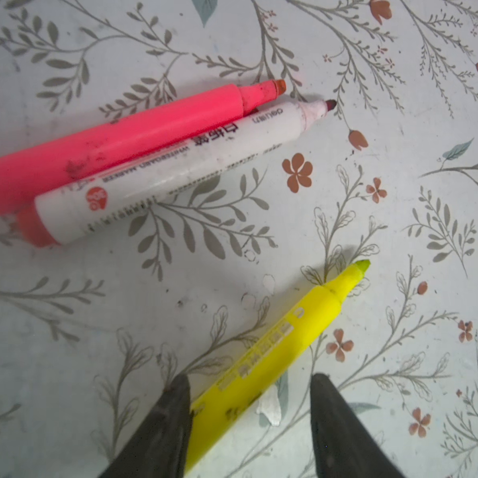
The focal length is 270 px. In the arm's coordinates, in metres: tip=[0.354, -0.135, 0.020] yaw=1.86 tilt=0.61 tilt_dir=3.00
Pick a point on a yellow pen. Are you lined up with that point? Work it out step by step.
Yellow pen: pixel (266, 361)
Going straight down, the gripper lands at: (251, 390)
Offset right in the image ≈ 0.006 m
Offset up in the image ≈ 0.007 m
Image right, in the arm's axes = (cos(yaw), sin(yaw)) = (cos(1.86), sin(1.86)) = (-0.285, 0.958)
Image up, in the arm's axes = (-sin(yaw), cos(yaw)) = (-0.958, -0.285)
Move = offset right × image right + offset up × image up = 0.006 × (-0.285, 0.958) + 0.007 × (-0.958, -0.285) = (-0.008, 0.004) m
Target = tip + move = (0.354, -0.135) + (-0.008, 0.004) = (0.346, -0.131) m
Distance to move = √((-0.008)² + 0.004²) = 0.009 m
Lined up (within 0.02 m)? 0.009 < 0.02, so yes
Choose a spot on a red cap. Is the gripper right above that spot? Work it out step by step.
Red cap: pixel (32, 230)
Going straight down, the gripper lands at: (251, 390)
Offset right in the image ≈ -0.070 m
Offset up in the image ≈ 0.052 m
Image right, in the arm's axes = (cos(yaw), sin(yaw)) = (cos(1.86), sin(1.86)) = (-0.285, 0.958)
Image up, in the arm's axes = (-sin(yaw), cos(yaw)) = (-0.958, -0.285)
Move = offset right × image right + offset up × image up = -0.070 × (-0.285, 0.958) + 0.052 × (-0.958, -0.285) = (-0.030, -0.082) m
Target = tip + move = (0.354, -0.135) + (-0.030, -0.082) = (0.324, -0.217) m
Distance to move = √((-0.030)² + (-0.082)²) = 0.087 m
Lined up (within 0.02 m)? 0.087 ≥ 0.02, so no
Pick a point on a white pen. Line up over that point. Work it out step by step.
White pen: pixel (72, 211)
Going straight down, the gripper lands at: (251, 390)
Offset right in the image ≈ -0.058 m
Offset up in the image ≈ 0.058 m
Image right, in the arm's axes = (cos(yaw), sin(yaw)) = (cos(1.86), sin(1.86)) = (-0.285, 0.958)
Image up, in the arm's axes = (-sin(yaw), cos(yaw)) = (-0.958, -0.285)
Move = offset right × image right + offset up × image up = -0.058 × (-0.285, 0.958) + 0.058 × (-0.958, -0.285) = (-0.039, -0.072) m
Target = tip + move = (0.354, -0.135) + (-0.039, -0.072) = (0.315, -0.207) m
Distance to move = √((-0.039)² + (-0.072)²) = 0.082 m
Lined up already (within 0.02 m)? 0.082 ≥ 0.02, so no
